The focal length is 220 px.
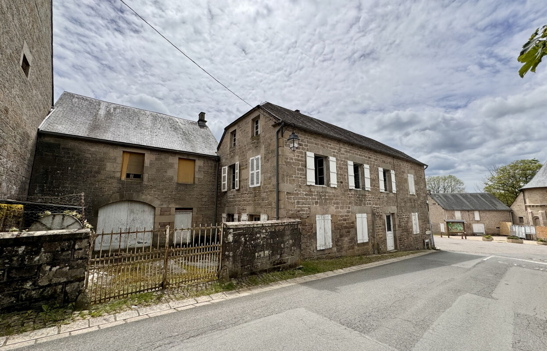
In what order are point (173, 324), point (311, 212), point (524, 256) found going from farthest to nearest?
1. point (524, 256)
2. point (311, 212)
3. point (173, 324)

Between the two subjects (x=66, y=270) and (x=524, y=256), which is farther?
(x=524, y=256)

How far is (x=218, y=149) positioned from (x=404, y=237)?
12050mm

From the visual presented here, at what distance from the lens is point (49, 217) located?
5.50 meters

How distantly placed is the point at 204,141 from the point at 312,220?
28.1ft

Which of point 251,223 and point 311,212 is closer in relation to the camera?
point 251,223

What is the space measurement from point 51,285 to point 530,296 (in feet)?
31.3

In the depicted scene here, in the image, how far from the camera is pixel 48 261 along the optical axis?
3.42m

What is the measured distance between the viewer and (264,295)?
4668mm

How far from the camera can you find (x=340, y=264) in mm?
7801

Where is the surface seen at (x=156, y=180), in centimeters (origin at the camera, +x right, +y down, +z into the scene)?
(-568, 24, 1080)

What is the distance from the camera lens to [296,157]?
8.69 meters

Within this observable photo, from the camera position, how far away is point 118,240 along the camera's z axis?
9.70 meters

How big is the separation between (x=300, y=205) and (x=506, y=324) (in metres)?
5.64

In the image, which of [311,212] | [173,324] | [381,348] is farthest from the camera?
[311,212]

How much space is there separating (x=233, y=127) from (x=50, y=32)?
27.1 ft

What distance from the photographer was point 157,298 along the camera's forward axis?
4281 mm

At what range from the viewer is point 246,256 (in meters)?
5.57

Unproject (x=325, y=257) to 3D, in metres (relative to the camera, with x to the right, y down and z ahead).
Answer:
(2.03, 3.19, 8.70)

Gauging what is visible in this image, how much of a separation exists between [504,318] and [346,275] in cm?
327

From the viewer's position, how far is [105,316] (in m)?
3.53

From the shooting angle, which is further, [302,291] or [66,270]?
[302,291]

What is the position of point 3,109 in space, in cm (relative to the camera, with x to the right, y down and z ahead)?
(-714, -174, 590)
